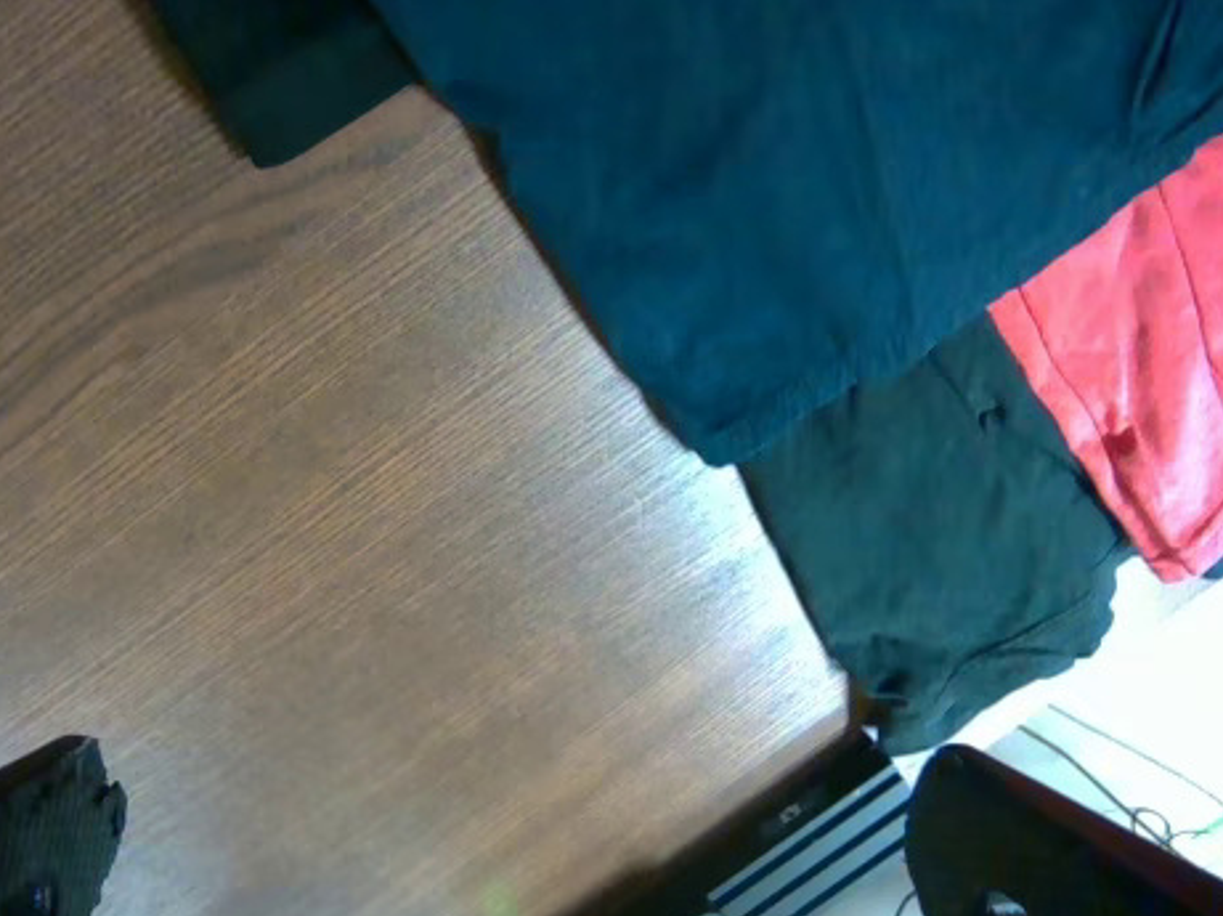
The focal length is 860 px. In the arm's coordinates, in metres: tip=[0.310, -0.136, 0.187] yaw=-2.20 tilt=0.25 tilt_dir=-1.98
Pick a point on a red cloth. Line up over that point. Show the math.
Red cloth: at (1187, 327)
Where the gripper would land: (361, 357)
Error right in the image ≈ 0.300 m
Error up in the image ≈ 0.003 m
Image right, in the arm's axes = (cos(yaw), sin(yaw)) = (cos(-2.20), sin(-2.20)) = (-0.589, -0.808)
Image up, in the arm's axes = (-sin(yaw), cos(yaw)) = (0.808, -0.589)
Move = error right · image right + error up · image up = 0.300 · (-0.589, -0.808) + 0.003 · (0.808, -0.589) = (-0.174, -0.244) m
Target = tip + move = (0.310, -0.136) + (-0.174, -0.244) = (0.136, -0.380) m
Distance to move = √((-0.174)² + (-0.244)²) = 0.300 m
Lined up before moving (within 0.02 m)? 0.300 ≥ 0.02, so no
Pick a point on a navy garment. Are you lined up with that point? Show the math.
Navy garment: at (810, 165)
Where the gripper would land: (361, 357)
Error right in the image ≈ 0.135 m
Error up in the image ≈ 0.059 m
Image right, in the arm's axes = (cos(yaw), sin(yaw)) = (cos(-2.20), sin(-2.20)) = (-0.589, -0.808)
Image up, in the arm's axes = (-sin(yaw), cos(yaw)) = (0.808, -0.589)
Move = error right · image right + error up · image up = 0.135 · (-0.589, -0.808) + 0.059 · (0.808, -0.589) = (-0.032, -0.144) m
Target = tip + move = (0.310, -0.136) + (-0.032, -0.144) = (0.278, -0.280) m
Distance to move = √((-0.032)² + (-0.144)²) = 0.148 m
Lined up (within 0.02 m)? 0.148 ≥ 0.02, so no
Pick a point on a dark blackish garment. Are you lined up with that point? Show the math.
Dark blackish garment: at (951, 542)
Where the gripper would land: (361, 357)
Error right in the image ≈ 0.226 m
Error up in the image ≈ -0.083 m
Image right, in the arm's axes = (cos(yaw), sin(yaw)) = (cos(-2.20), sin(-2.20)) = (-0.589, -0.808)
Image up, in the arm's axes = (-sin(yaw), cos(yaw)) = (0.808, -0.589)
Move = error right · image right + error up · image up = 0.226 · (-0.589, -0.808) + (-0.083) · (0.808, -0.589) = (-0.200, -0.134) m
Target = tip + move = (0.310, -0.136) + (-0.200, -0.134) = (0.110, -0.270) m
Distance to move = √((-0.200)² + (-0.134)²) = 0.241 m
Lined up (within 0.02 m)? 0.241 ≥ 0.02, so no
